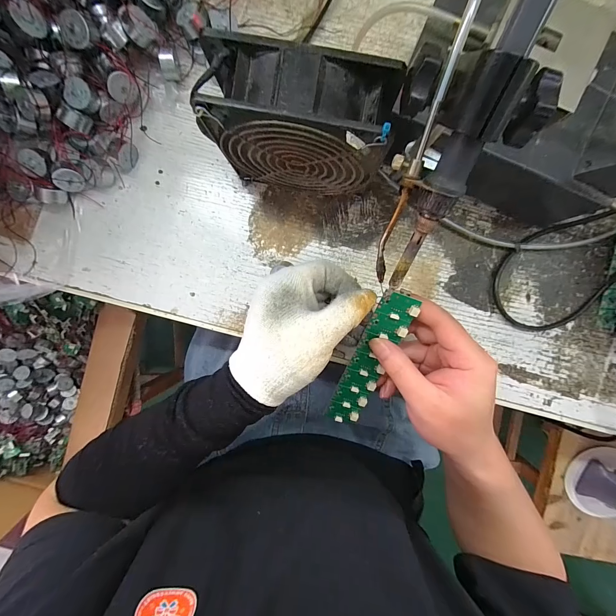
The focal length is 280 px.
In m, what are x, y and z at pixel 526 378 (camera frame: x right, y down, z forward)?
(0.221, 0.072, 0.288)

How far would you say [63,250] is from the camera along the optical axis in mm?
281

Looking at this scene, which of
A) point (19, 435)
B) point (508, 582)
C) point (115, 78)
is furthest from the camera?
point (19, 435)

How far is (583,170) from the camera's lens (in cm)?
20.8

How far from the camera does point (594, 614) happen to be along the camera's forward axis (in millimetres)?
1103

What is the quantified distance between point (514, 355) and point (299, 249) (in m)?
0.242

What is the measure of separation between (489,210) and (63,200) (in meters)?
0.412

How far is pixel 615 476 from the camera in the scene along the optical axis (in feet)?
1.870

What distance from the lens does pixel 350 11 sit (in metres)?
0.270

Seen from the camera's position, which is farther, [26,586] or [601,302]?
[601,302]

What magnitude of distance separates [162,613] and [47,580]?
82mm

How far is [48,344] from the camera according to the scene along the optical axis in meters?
0.465

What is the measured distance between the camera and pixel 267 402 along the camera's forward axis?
0.205m

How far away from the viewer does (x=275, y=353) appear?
0.197 metres

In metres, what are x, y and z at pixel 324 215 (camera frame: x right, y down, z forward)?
(0.017, -0.092, 0.284)

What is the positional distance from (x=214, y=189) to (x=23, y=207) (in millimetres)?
177

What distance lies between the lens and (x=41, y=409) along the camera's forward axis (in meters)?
0.489

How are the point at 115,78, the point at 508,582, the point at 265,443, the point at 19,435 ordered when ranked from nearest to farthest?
the point at 115,78 → the point at 508,582 → the point at 265,443 → the point at 19,435

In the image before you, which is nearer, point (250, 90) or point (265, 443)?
point (250, 90)

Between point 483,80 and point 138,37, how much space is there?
0.286 metres

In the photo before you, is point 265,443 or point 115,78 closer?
point 115,78

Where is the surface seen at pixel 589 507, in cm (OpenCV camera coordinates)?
(57.3, 40.7, 58.1)

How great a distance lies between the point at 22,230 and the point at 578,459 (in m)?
0.986
